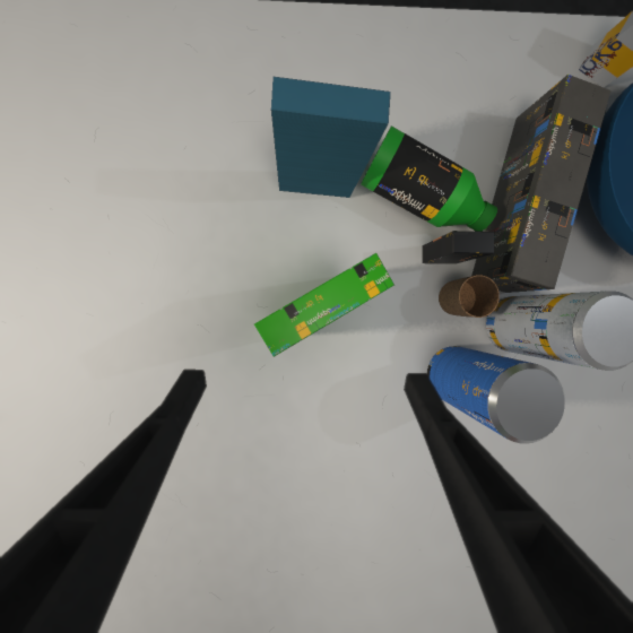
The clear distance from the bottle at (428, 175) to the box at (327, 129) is 0.7 centimeters.
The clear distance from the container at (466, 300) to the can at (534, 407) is 3.5 centimeters.
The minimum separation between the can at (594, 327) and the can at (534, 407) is 2.6 centimeters.
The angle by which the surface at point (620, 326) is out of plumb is 90°.
